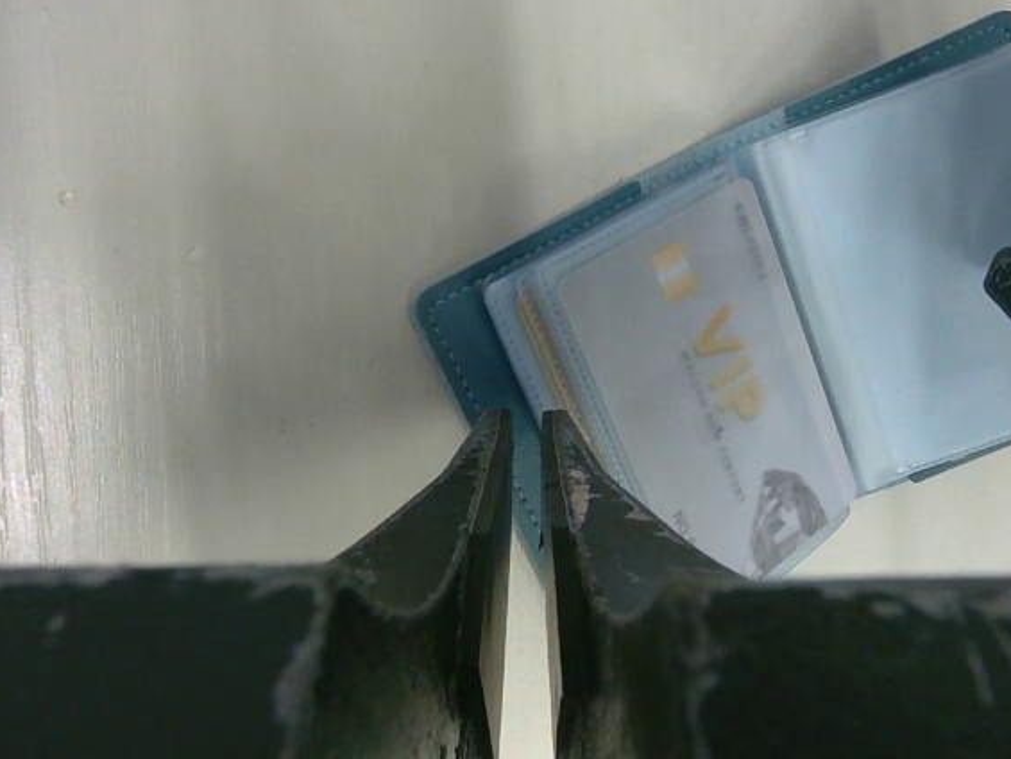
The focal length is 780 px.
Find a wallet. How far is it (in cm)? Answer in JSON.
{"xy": [743, 312], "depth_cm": 16.9}
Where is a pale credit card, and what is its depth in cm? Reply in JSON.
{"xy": [673, 303], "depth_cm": 16.1}
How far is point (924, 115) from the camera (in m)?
0.17
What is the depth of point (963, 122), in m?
0.17
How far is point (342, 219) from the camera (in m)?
0.14
